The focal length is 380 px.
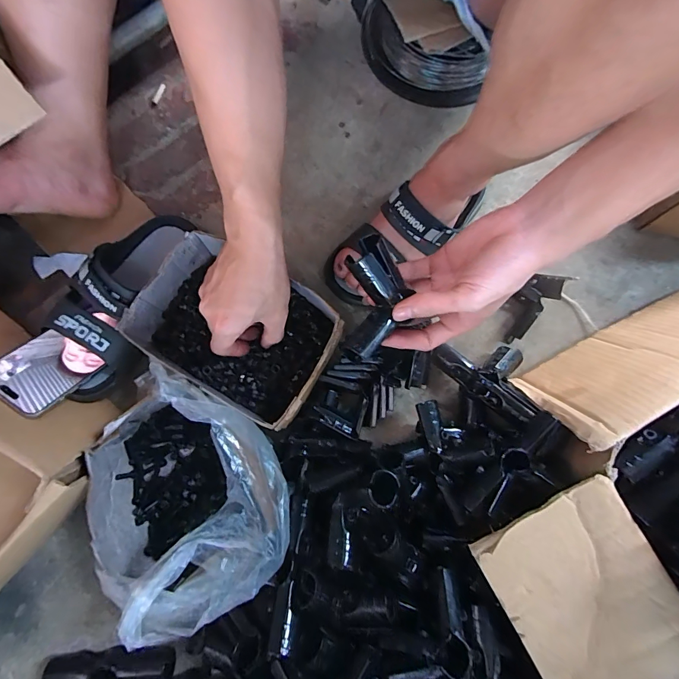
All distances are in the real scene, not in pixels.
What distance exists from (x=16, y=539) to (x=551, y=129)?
550mm

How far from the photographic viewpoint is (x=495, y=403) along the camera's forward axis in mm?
416

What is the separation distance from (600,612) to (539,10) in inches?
17.51

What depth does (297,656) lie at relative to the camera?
1.090 ft

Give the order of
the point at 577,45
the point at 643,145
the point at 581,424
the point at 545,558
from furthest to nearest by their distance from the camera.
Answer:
the point at 581,424 > the point at 545,558 > the point at 643,145 > the point at 577,45

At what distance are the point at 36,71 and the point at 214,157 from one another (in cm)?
25.6

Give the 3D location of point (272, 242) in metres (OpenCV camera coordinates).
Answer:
(-0.061, -0.088, 0.342)

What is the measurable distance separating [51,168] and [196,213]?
0.164 metres

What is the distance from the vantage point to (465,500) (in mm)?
375

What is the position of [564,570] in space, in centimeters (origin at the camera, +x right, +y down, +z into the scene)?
(19.0, 19.5, 31.7)

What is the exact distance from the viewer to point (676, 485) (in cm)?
31.3

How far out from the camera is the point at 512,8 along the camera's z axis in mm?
239

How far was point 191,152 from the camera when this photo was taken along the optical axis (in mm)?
536

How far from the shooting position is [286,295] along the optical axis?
37.9cm

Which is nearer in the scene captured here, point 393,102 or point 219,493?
point 219,493

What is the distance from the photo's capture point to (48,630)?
43.7 centimetres

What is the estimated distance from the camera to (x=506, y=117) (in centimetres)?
28.9

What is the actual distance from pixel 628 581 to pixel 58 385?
55.4 cm

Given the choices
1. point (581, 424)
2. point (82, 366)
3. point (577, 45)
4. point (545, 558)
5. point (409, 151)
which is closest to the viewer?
point (577, 45)

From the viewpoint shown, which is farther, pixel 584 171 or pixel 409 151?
pixel 409 151

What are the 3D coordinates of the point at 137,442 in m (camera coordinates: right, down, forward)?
(-0.247, 0.126, 0.462)

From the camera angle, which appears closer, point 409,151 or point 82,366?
point 82,366

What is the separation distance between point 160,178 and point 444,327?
456 mm
